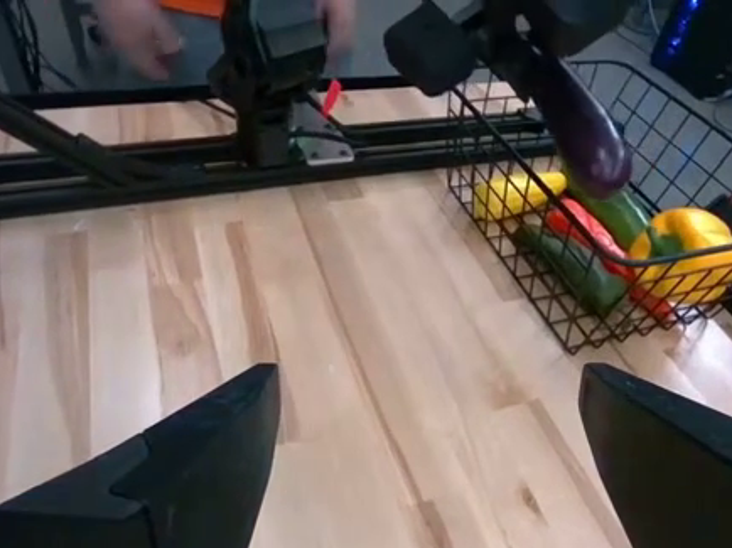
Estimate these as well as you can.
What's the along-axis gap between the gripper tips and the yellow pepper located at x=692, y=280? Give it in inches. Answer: 12.9 inches
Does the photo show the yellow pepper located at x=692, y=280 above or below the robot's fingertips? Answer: above
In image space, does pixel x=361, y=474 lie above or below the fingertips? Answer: below
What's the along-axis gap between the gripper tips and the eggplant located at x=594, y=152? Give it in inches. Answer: 10.8 inches
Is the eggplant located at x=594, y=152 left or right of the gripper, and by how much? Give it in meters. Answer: right: 0.123 meters
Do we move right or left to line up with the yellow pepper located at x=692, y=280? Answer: right
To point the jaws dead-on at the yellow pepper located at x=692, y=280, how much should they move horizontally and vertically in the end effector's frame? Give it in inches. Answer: right: 9.3 inches, down: 3.4 inches
